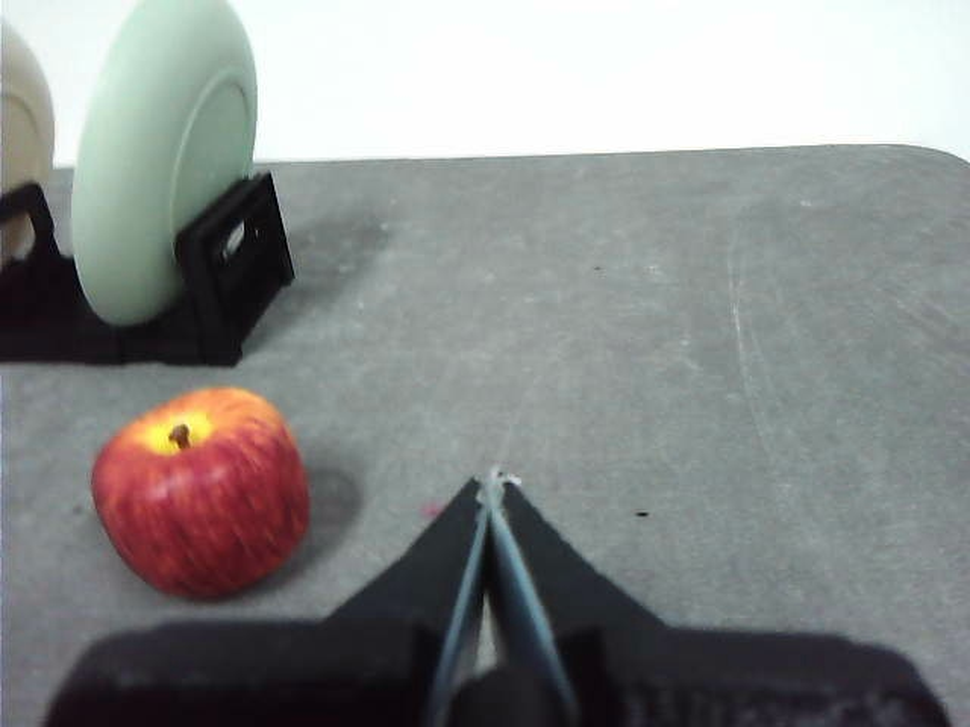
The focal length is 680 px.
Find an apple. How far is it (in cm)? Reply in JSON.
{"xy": [200, 492], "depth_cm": 22.7}
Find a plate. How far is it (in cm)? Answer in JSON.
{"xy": [170, 124], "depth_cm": 32.7}
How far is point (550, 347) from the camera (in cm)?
40.1
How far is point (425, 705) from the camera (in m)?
0.067
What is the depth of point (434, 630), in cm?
7.1
